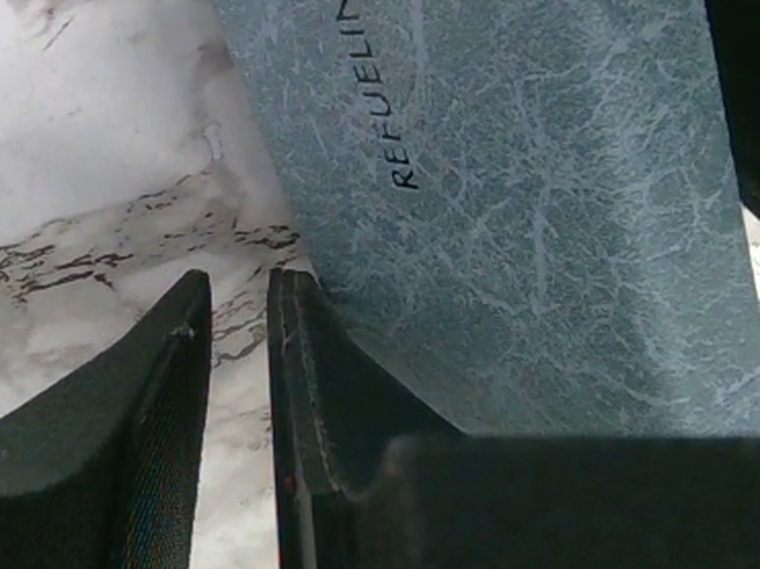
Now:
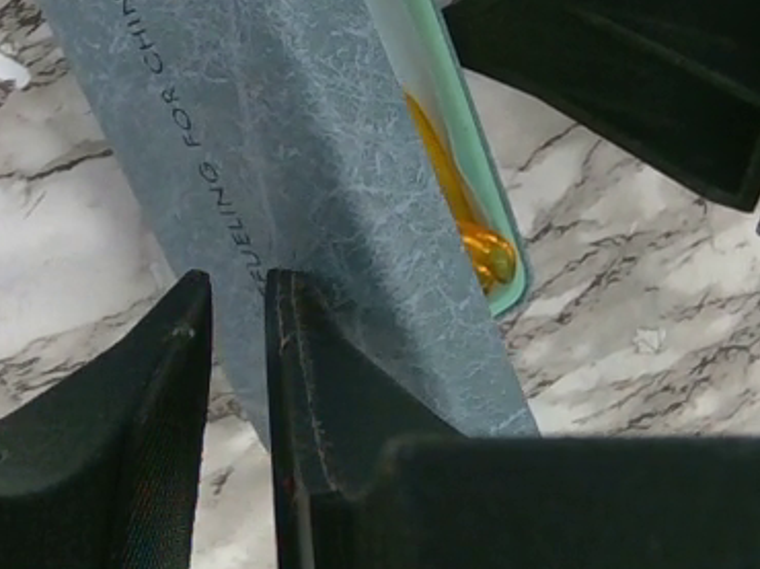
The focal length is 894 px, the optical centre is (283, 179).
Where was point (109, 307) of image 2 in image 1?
[150, 182]
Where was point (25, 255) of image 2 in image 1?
[42, 103]
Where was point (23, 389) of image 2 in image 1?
[30, 289]
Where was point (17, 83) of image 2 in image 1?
out of view
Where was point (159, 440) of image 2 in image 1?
on the gripper
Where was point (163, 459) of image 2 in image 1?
on the gripper
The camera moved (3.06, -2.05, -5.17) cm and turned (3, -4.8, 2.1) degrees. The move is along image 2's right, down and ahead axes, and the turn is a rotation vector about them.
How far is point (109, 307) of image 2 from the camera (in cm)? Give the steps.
Match in image 1: (150, 182)
Lens distortion: small
Without the rotation = (150, 182) rotated by (-3, 4.8, -2.1) degrees = (227, 232)
Disparity in x = 227 - 109 = 118 px
Pixels from centre = 227 - 283 = -56 px
Depth = (focal length · move right - pixels from centre · move ahead) / disparity = (894 · 3.06 - (-56) · (-5.17)) / 118 = (2735.64 - 289.52) / 118 = 2446.12 / 118 = 20.7 cm
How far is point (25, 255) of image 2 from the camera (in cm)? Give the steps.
Match in image 1: (42, 103)
Lens distortion: small
Without the rotation = (42, 103) rotated by (-3, 4.8, -2.1) degrees = (120, 158)
Disparity in y = 158 - 255 = -97 px
Pixels from centre = 158 - 179 = -21 px
Depth = (focal length · move down - pixels from centre · move ahead) / disparity = (894 · (-2.05) - (-21) · (-5.17)) / (-97) = (-1832.7 - 108.57) / (-97) = -1941.27 / (-97) = 20.0 cm
